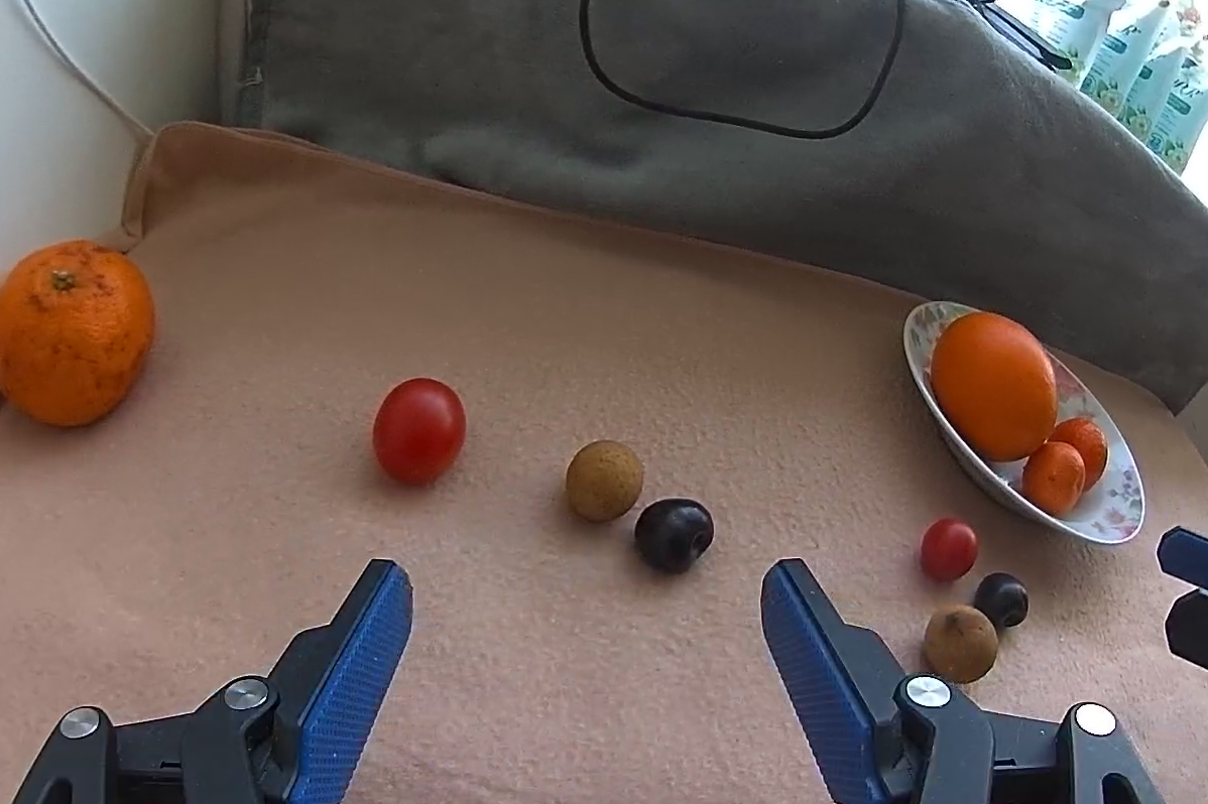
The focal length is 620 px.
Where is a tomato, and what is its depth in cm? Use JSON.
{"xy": [423, 412], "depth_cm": 18.5}
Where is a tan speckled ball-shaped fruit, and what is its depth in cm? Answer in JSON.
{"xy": [601, 476], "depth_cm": 19.4}
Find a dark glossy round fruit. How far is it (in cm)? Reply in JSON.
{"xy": [675, 530], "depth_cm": 18.7}
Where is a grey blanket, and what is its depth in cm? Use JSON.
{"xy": [410, 30], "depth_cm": 26.6}
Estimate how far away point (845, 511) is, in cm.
22.9
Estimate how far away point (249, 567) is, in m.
0.156
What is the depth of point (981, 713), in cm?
6.6
